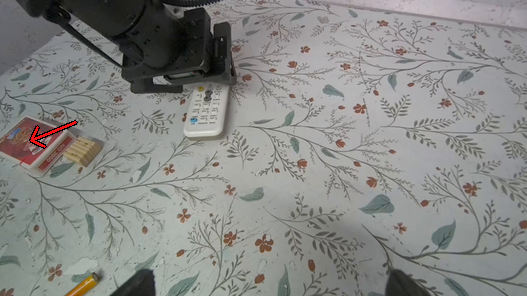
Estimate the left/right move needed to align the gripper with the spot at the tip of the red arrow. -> 31.1 cm left
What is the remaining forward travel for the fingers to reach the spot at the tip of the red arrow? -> Approx. 22.4 cm
